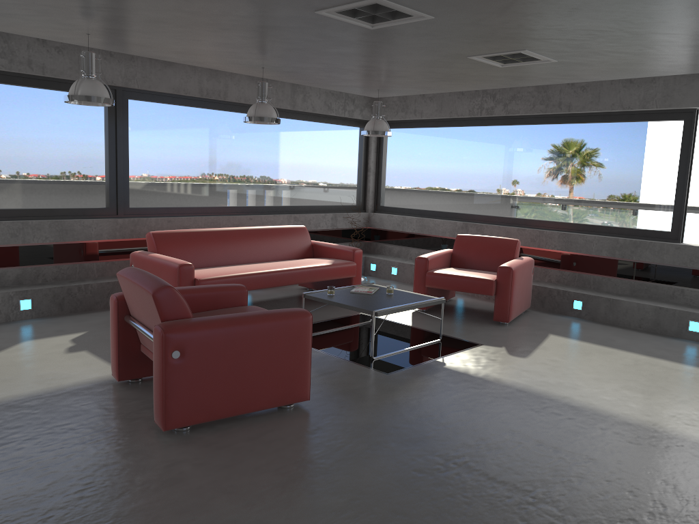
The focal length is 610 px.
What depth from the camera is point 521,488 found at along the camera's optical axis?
3170 mm

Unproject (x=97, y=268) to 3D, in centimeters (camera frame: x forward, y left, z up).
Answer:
(690, 287, -7)

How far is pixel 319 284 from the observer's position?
8015 mm

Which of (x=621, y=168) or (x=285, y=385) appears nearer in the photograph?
(x=285, y=385)

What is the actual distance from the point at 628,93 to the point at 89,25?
18.9 ft

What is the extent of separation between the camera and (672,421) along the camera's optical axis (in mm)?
4149

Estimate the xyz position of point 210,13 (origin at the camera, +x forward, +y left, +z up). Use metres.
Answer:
(4.15, 0.95, 1.71)

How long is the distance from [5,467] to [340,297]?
10.6ft

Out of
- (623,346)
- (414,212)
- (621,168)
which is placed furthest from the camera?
(414,212)

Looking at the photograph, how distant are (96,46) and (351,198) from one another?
505cm

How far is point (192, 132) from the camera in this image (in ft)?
25.2

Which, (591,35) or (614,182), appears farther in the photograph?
(614,182)

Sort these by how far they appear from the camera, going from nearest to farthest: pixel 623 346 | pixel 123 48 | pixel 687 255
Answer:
pixel 123 48 < pixel 623 346 < pixel 687 255

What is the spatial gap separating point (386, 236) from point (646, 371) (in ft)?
16.8

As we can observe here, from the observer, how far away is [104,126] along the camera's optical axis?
689 centimetres

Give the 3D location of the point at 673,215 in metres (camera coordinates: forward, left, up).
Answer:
(6.92, -3.70, 0.53)

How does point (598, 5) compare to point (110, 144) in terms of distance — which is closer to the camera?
point (598, 5)

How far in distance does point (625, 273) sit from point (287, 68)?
4.58 metres

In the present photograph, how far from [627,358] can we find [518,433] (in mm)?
2338

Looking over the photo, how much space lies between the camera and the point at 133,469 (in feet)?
10.5

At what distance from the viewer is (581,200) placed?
771 cm

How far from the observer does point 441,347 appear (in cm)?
574

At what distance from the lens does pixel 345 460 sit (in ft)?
11.1
